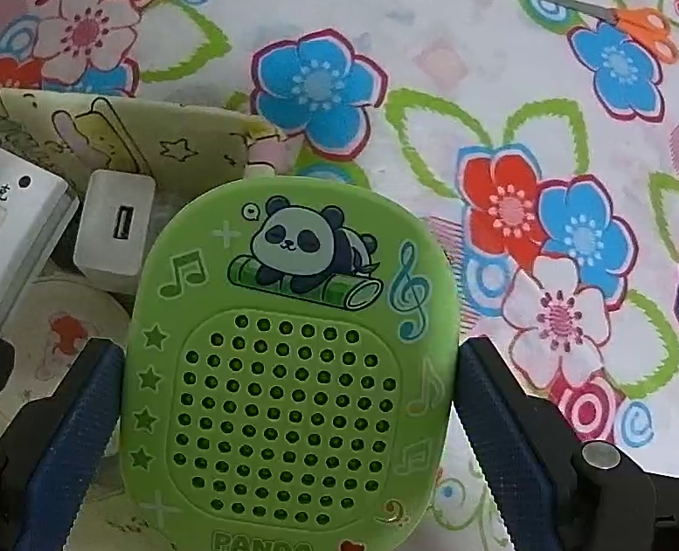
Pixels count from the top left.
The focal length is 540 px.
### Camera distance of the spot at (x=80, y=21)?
0.277 meters

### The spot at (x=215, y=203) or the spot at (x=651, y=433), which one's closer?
the spot at (x=215, y=203)

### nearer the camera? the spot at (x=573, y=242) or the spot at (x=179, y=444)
the spot at (x=179, y=444)

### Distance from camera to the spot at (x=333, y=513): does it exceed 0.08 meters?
yes

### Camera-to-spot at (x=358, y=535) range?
0.114 meters

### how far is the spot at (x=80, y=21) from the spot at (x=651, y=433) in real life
0.424 meters

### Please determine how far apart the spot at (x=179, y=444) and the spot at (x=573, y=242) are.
0.250 meters

